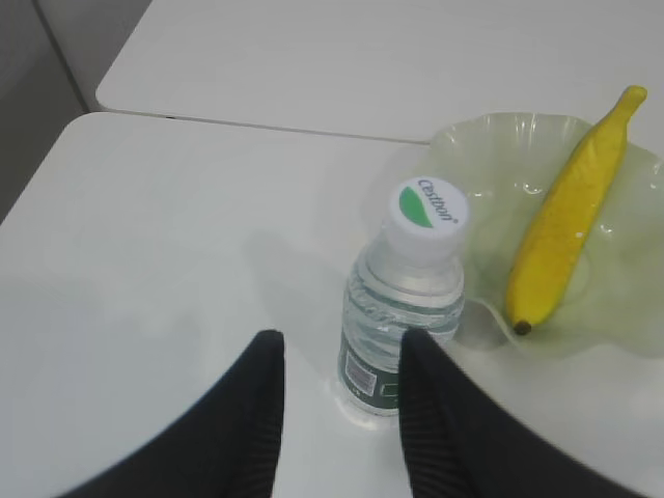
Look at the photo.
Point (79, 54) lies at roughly 117cm from the camera.
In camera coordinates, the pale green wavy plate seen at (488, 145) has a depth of 42cm.
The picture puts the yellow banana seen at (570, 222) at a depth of 38cm.
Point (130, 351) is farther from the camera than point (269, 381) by 25cm.
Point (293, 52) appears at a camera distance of 57cm.
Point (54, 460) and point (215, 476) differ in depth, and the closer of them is point (215, 476).
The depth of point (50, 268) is 38cm.
